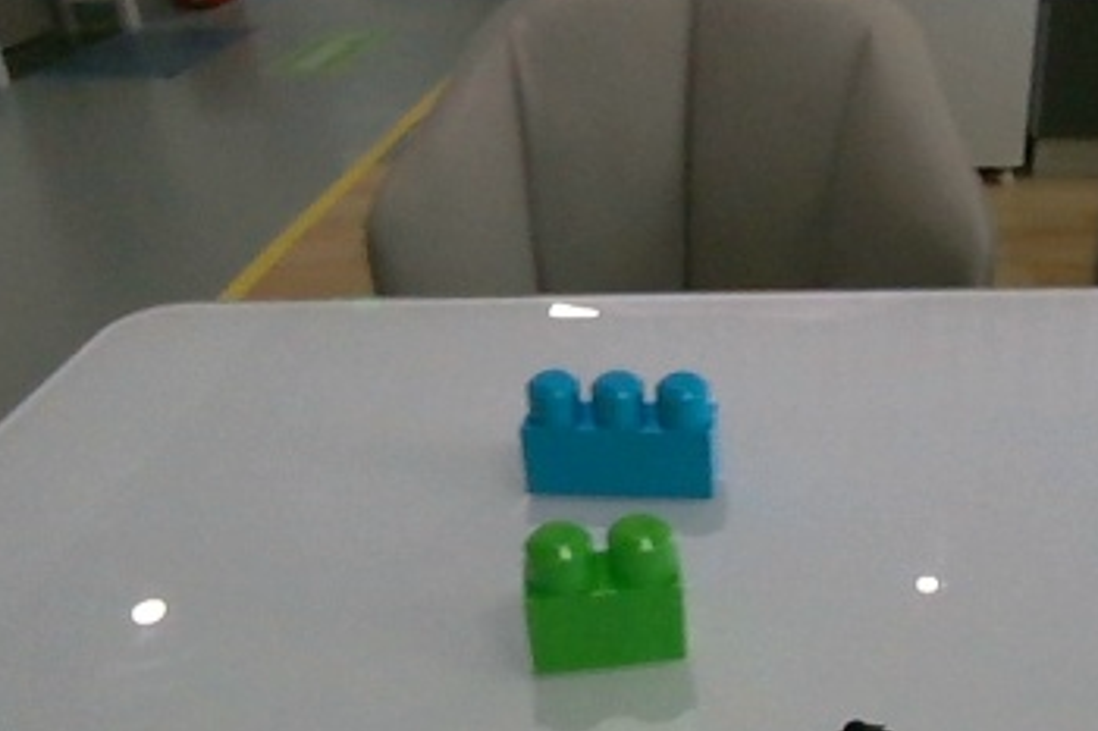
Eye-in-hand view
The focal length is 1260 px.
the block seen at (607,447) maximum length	9.4 cm
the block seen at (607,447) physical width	6.1 cm
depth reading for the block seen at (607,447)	61.4 cm
